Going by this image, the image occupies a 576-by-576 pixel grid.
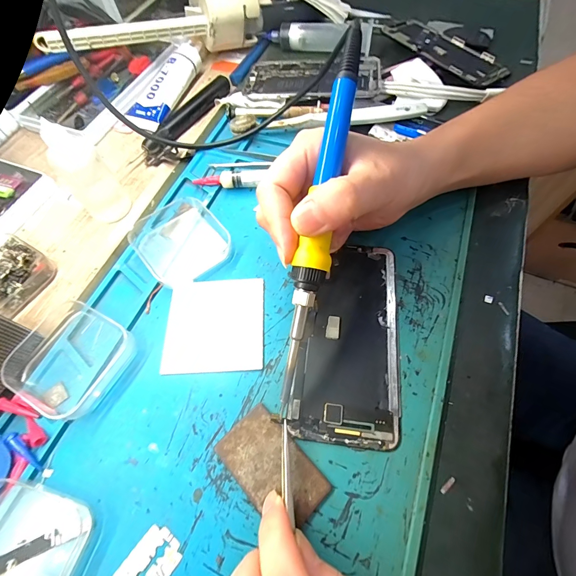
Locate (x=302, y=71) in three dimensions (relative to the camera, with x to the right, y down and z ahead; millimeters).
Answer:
(16, -237, 341)

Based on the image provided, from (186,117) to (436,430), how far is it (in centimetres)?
34.8

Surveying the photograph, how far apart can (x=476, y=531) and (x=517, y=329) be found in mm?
123

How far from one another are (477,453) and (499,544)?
0.040 m

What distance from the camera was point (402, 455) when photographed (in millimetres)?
176

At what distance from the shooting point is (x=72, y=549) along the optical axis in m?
0.162

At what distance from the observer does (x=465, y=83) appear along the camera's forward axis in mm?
309

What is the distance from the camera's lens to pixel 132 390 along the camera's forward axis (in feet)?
0.658

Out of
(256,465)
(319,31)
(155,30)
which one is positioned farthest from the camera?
(319,31)

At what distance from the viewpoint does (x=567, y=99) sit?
22.3 centimetres

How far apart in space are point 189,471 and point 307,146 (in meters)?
0.197

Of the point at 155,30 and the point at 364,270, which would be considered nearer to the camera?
the point at 364,270

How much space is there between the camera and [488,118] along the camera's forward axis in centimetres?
21.7

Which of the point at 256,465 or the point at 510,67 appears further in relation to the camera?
the point at 510,67

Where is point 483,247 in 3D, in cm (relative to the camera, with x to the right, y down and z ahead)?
(14.9, -3.1, 23.9)

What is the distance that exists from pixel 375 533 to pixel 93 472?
0.159 metres

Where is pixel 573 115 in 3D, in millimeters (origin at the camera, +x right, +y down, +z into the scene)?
(206, -125, 225)

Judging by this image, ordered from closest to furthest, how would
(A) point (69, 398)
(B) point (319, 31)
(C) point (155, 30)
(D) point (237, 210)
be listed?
(A) point (69, 398) → (D) point (237, 210) → (C) point (155, 30) → (B) point (319, 31)

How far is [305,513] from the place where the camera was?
0.543 ft

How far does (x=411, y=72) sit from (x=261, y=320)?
0.303 m

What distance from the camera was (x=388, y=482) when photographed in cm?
17.0

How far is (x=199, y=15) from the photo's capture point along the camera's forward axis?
1.112ft

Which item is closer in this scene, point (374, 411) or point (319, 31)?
point (374, 411)
